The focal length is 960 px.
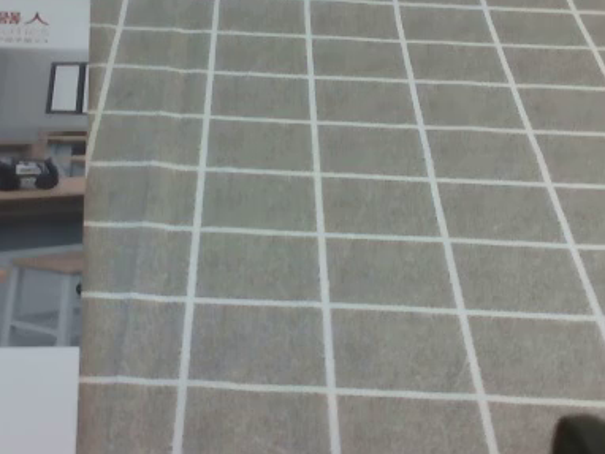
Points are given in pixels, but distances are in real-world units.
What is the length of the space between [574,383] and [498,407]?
3.1 cm

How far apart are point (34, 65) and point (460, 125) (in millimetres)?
197

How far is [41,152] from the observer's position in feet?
1.28

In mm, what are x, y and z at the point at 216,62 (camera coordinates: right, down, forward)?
(-42, -80, 465)

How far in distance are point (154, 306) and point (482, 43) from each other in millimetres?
247

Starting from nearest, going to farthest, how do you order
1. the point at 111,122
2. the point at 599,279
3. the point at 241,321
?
1. the point at 241,321
2. the point at 599,279
3. the point at 111,122

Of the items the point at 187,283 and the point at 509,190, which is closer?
the point at 187,283

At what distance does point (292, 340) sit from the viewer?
0.33 metres

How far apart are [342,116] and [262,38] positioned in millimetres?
75

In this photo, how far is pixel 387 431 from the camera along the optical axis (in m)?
0.31

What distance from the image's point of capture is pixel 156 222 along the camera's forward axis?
37.1cm

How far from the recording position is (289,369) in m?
0.32

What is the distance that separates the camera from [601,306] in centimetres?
36.3

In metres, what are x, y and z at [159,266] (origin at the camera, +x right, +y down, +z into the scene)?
(-0.053, 0.015, 0.352)

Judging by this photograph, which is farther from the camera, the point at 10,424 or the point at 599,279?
the point at 599,279

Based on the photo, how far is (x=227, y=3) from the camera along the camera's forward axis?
50.8cm

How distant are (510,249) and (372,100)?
0.356 feet

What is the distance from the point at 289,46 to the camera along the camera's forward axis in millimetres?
481

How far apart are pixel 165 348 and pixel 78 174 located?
0.10 meters

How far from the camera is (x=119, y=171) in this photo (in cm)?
39.3

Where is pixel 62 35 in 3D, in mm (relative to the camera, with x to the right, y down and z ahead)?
(-116, -93, 461)

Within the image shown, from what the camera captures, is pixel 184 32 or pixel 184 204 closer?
pixel 184 204

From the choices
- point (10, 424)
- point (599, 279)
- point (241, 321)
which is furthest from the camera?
point (599, 279)
